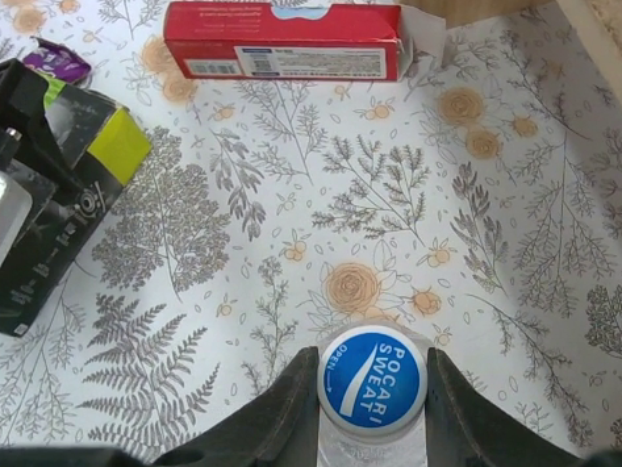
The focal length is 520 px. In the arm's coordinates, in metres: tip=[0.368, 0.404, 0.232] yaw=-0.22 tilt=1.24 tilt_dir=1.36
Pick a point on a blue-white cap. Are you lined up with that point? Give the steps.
Blue-white cap: pixel (372, 368)
Where the gripper would land, going straight down: (375, 361)
Error right in the picture ≈ 0.000 m
Error up in the picture ≈ -0.006 m
Picture right, in the arm's axes = (cos(yaw), sin(yaw)) = (cos(-0.22), sin(-0.22)) = (0.976, -0.218)
Picture up, in the arm's axes = (-sin(yaw), cos(yaw)) = (0.218, 0.976)
Move = error right × picture right + error up × picture up = 0.000 × (0.976, -0.218) + (-0.006) × (0.218, 0.976) = (-0.001, -0.006) m
Target = tip + move = (0.368, 0.404) + (-0.001, -0.006) = (0.367, 0.398) m
Length of the move = √((-0.001)² + (-0.006)²) = 0.006 m
Lined up (within 0.02 m)? 0.006 < 0.02, so yes
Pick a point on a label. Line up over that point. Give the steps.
Label: pixel (258, 59)
Where the gripper would land, going straight down: (375, 361)
Error right in the picture ≈ -0.103 m
Error up in the picture ≈ 0.295 m
Picture right, in the arm's axes = (cos(yaw), sin(yaw)) = (cos(-0.22), sin(-0.22)) = (0.976, -0.218)
Picture up, in the arm's axes = (-sin(yaw), cos(yaw)) = (0.218, 0.976)
Move = error right × picture right + error up × picture up = -0.103 × (0.976, -0.218) + 0.295 × (0.218, 0.976) = (-0.036, 0.310) m
Target = tip + move = (0.368, 0.404) + (-0.036, 0.310) = (0.332, 0.714) m
Length of the move = √((-0.036)² + 0.310²) = 0.312 m
Lined up to begin with (within 0.02 m)? 0.312 ≥ 0.02, so no
